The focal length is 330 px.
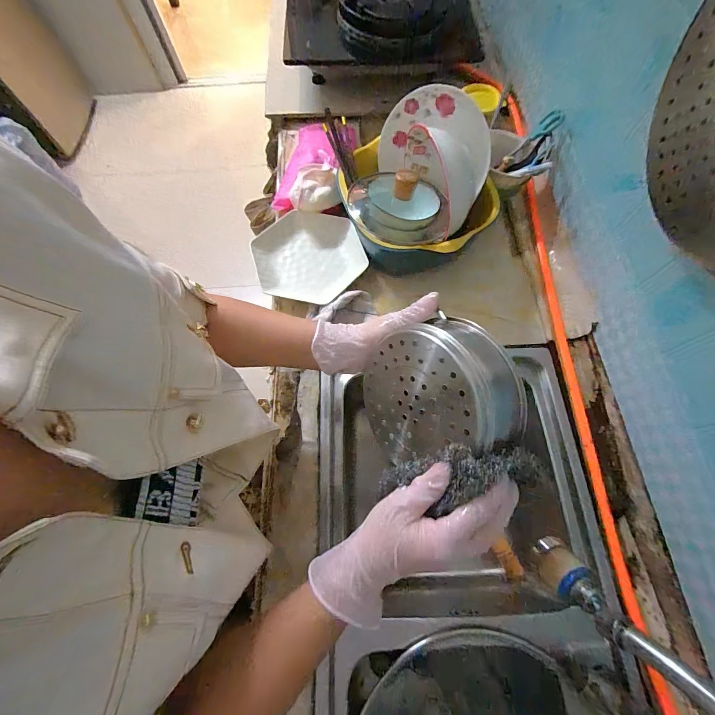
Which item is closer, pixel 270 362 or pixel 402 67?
pixel 270 362

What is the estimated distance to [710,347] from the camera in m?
0.380

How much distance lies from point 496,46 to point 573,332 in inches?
29.69

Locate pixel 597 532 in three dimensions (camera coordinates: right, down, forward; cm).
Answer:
(34.6, 25.2, 47.9)

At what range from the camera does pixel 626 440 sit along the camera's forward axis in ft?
1.654

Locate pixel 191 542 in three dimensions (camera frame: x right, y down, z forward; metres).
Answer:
(-0.124, 0.138, 0.247)

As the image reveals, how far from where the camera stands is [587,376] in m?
0.567

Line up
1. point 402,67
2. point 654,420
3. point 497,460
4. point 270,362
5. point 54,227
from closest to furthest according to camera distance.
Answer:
point 54,227 → point 497,460 → point 270,362 → point 654,420 → point 402,67

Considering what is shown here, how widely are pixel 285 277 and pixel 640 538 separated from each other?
0.704 metres

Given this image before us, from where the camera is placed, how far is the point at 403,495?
0.282 metres

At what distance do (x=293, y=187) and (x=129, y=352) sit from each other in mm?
547

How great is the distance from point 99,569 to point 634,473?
634 mm

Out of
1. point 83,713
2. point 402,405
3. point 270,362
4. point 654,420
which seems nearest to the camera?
point 83,713

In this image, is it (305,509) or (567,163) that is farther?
(567,163)

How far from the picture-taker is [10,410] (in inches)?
5.95

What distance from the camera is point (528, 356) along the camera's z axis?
57.9cm

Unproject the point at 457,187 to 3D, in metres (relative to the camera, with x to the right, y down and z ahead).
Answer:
(0.174, -0.295, 0.576)

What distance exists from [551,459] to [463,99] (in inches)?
23.41

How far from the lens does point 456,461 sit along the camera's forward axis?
26.9 centimetres

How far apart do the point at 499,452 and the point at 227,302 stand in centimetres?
32.7

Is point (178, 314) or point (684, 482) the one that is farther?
point (684, 482)

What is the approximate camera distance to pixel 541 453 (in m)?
0.550

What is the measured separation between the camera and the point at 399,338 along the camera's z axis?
32.8 cm
